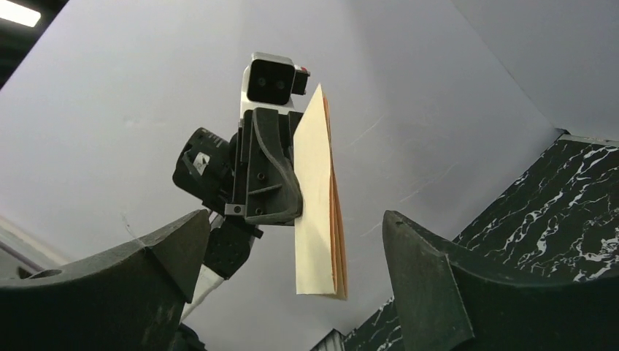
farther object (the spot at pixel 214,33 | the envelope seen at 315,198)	spot at pixel 214,33
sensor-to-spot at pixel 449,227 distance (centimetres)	78.1
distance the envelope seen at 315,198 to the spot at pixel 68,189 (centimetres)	75.3
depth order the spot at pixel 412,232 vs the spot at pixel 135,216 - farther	spot at pixel 135,216
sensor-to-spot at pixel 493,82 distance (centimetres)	71.1
